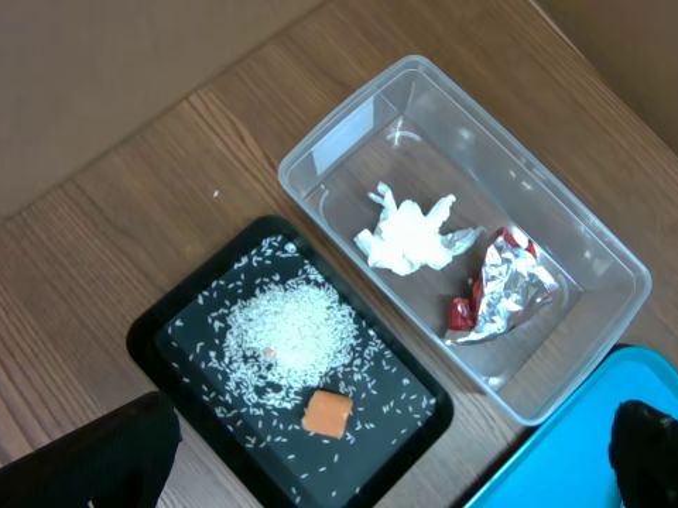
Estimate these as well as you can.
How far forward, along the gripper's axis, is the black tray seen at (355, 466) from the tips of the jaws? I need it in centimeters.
The axial distance from the jaws to the black tray seen at (355, 466) is 23.9 centimeters.

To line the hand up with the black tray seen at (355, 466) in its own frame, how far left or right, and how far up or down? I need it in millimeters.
The sideways and vertical offset from the gripper's axis to the black tray seen at (355, 466) is 39 millimeters to the left and 310 millimeters down.

